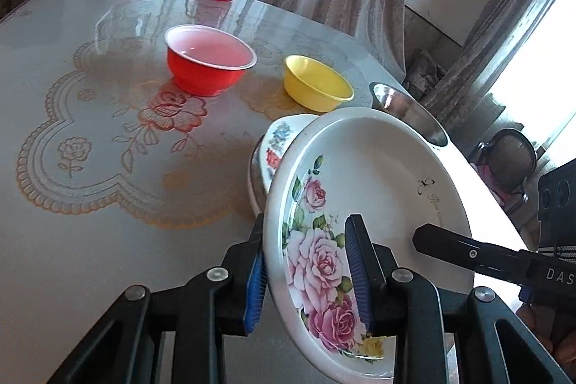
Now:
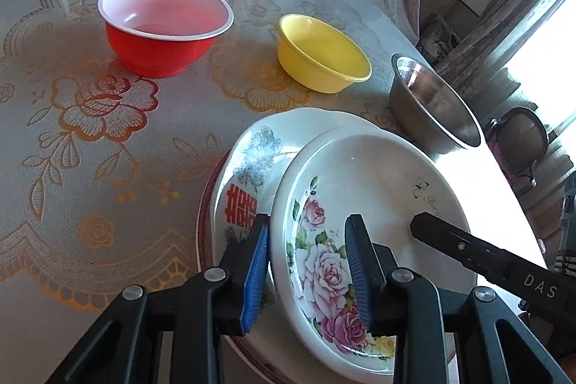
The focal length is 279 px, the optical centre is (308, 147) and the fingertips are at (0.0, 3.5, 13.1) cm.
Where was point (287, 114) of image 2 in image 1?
[297, 116]
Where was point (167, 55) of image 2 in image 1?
[213, 78]
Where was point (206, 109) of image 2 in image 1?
[240, 118]
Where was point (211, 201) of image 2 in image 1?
[252, 166]
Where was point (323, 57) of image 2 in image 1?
[318, 85]
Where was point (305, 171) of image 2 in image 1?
[310, 147]
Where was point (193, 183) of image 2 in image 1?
[238, 157]
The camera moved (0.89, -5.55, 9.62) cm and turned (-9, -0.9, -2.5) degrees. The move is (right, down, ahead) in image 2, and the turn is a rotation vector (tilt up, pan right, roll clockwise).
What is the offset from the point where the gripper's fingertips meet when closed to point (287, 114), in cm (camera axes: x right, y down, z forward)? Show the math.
Match in image 1: (297, 116)
Lens distortion: small
Corrected for the turn = (297, 116) rotated by (9, 0.9, 2.5) degrees = (304, 70)
Disparity in y = 70 - 114 = -44 px
Pixels from centre = 70 - 147 = -77 px
Depth = (focal length * move down - pixels from centre * move ahead) / disparity = (279 * (-5.55) - (-77) * 9.62) / (-44) = (-1548.45 - (-740.74)) / (-44) = -807.71 / (-44) = 18.4 cm
Right of the camera = (x - centre x) * depth / focal length = (287 - 308) * 18.4 / 279 = -1.4 cm
Down from the camera = (y - centre y) * depth / focal length = (114 - 147) * 18.4 / 279 = -2.2 cm
Offset = (right, down, depth) - fingertips = (-1.4, -2.2, 18.4) - (0.0, 3.5, 13.1) = (-1.4, -5.7, 5.3) cm
Between the fingers? no
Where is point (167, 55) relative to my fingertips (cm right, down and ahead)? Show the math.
Match in image 1: (213, 78)
Lens distortion: too large to triangulate
Depth by eye ~ 16.8 cm
Right of the camera ~ -9.8 cm
Down from the camera ~ -6.4 cm
Offset = (right, down, depth) - fingertips = (-9.8, -6.4, 16.8) - (0.0, 3.5, 13.1) = (-9.8, -9.9, 3.7) cm
Between the fingers? no
